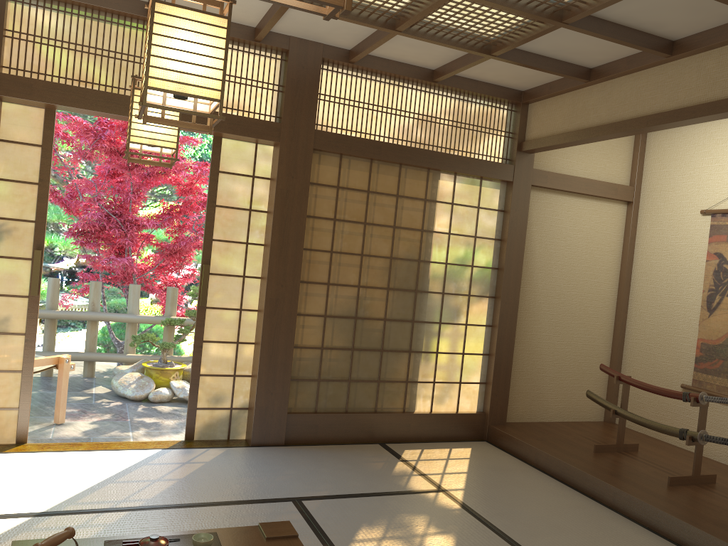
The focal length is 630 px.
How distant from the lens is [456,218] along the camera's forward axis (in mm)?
5269

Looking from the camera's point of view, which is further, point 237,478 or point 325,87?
point 325,87

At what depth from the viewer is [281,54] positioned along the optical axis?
15.2 feet

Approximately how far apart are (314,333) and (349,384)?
0.51 m

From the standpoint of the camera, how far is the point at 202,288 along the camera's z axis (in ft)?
14.9

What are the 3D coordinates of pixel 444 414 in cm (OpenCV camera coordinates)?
(68, 119, 529)

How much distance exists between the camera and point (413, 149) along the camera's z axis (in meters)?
4.98

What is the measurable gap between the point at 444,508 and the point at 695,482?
73.5 inches

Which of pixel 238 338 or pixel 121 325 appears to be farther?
pixel 121 325

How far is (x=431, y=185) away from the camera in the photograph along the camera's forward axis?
16.9ft

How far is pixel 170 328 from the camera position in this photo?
7025 millimetres

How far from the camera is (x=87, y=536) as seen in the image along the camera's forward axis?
300 centimetres

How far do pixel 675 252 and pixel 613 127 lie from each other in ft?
5.57

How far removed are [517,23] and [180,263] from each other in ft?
17.7

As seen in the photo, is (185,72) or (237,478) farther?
(237,478)

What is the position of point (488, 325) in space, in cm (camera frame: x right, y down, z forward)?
(108, 45, 545)

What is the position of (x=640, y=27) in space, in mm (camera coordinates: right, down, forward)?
(1662, -1474, 3783)

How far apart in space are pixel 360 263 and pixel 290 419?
1.31m

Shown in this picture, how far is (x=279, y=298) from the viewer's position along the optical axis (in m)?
4.63

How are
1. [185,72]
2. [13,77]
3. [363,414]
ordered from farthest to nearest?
[363,414] → [13,77] → [185,72]

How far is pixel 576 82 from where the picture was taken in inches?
187

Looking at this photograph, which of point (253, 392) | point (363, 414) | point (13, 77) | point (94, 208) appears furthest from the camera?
point (94, 208)

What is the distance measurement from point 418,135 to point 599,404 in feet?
8.55
